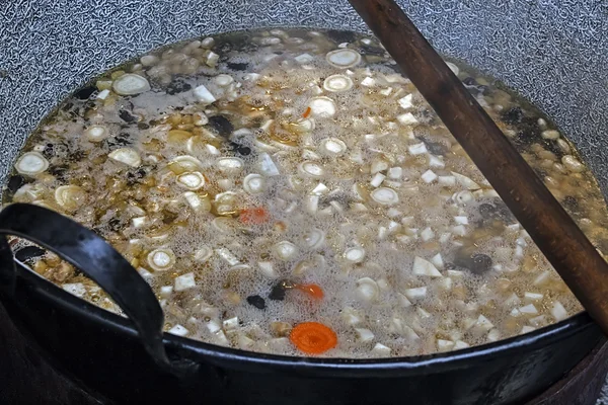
the floating vegetable piece at 313,337 depth: 92.0 centimeters
the floating vegetable piece at 313,337 ↔ the surface at 70,160 distance: 31.4 centimeters
the surface at 463,267 camera depth: 99.0 centimeters
estimated 3D distance, the surface at 68,120 to the surface at 463,267: 42.5 centimeters
the surface at 70,160 z distance from camera: 107.3 centimeters
